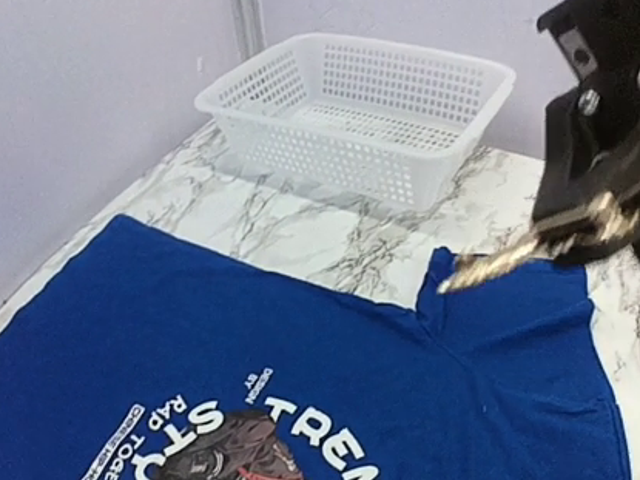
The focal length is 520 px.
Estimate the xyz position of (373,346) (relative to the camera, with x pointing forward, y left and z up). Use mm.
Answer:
(446, -47, -93)

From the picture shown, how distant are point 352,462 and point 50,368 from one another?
12.47 inches

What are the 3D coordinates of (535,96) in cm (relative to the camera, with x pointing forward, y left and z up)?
(64.2, -28.5, 19.8)

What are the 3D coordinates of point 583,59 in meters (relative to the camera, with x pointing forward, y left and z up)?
(0.153, -0.087, 0.063)

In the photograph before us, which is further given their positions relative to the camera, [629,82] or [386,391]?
[386,391]

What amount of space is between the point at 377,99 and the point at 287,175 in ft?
0.658

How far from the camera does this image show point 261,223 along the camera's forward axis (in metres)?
0.597

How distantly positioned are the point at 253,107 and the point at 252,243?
0.779 ft

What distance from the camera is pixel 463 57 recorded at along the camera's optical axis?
647mm

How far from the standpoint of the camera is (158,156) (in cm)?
74.5

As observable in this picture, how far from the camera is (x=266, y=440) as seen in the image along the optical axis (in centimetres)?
39.2

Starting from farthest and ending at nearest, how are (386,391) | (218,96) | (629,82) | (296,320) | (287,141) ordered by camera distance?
(218,96), (287,141), (296,320), (386,391), (629,82)

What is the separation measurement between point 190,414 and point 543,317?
1.069 ft

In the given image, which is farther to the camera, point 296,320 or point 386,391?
point 296,320

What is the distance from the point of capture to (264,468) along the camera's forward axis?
374 mm

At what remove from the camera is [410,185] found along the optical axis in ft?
1.764

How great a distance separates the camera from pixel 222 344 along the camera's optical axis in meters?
0.469

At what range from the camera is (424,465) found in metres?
0.357

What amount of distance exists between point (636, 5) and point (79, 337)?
20.92 inches

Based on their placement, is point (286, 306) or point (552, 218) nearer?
point (552, 218)

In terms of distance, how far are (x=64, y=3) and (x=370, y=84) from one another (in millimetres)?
441

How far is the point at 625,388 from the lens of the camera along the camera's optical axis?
379 mm

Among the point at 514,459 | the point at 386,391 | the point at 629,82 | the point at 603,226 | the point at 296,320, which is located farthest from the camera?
the point at 296,320
